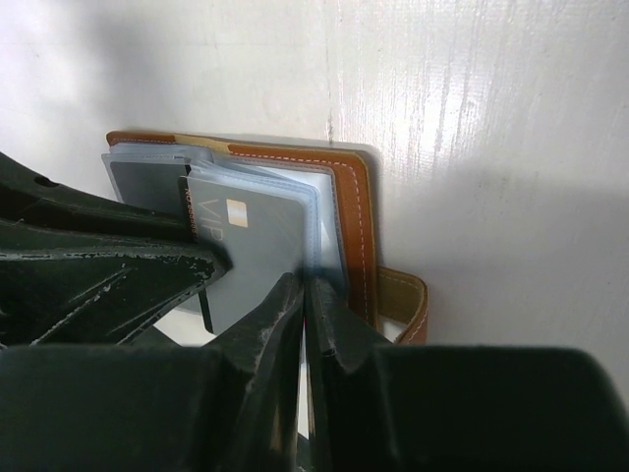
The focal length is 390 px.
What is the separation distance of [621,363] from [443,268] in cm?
4.9

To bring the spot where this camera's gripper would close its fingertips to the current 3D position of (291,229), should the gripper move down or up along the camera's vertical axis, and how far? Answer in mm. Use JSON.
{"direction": "up", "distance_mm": 20}

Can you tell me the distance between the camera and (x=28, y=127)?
0.298 meters

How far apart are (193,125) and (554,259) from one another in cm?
14.1

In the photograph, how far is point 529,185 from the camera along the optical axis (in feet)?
0.302

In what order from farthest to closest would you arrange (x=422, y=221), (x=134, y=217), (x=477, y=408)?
1. (x=134, y=217)
2. (x=422, y=221)
3. (x=477, y=408)

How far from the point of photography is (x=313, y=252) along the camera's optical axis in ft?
0.462

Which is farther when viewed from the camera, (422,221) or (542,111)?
(422,221)

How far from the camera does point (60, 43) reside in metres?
0.205

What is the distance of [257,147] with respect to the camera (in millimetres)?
139

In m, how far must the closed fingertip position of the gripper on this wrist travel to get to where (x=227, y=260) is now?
0.039

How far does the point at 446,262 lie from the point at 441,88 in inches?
1.97

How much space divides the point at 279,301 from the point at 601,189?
0.081m

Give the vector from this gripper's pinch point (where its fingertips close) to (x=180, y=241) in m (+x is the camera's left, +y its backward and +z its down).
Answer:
(0.057, -0.026, -0.015)

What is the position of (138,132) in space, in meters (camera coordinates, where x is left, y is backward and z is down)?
(0.087, -0.191, -0.050)

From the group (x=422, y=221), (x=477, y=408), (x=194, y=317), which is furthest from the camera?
(x=194, y=317)

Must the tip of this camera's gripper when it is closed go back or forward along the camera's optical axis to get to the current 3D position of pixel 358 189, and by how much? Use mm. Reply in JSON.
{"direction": "back", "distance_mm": 29}

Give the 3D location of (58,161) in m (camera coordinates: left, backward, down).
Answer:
(0.192, -0.289, -0.054)

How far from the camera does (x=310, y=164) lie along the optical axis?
5.00 inches

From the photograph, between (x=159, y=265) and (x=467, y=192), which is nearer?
(x=467, y=192)

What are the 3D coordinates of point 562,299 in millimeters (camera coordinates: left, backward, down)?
(-65, -99, 17)

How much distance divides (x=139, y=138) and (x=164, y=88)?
3.4 centimetres

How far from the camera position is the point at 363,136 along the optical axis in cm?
11.5

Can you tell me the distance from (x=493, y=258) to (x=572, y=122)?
0.040 metres

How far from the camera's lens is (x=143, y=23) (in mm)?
155

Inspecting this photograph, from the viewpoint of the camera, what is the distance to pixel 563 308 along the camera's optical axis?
0.100 metres

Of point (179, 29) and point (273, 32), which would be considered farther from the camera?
point (179, 29)
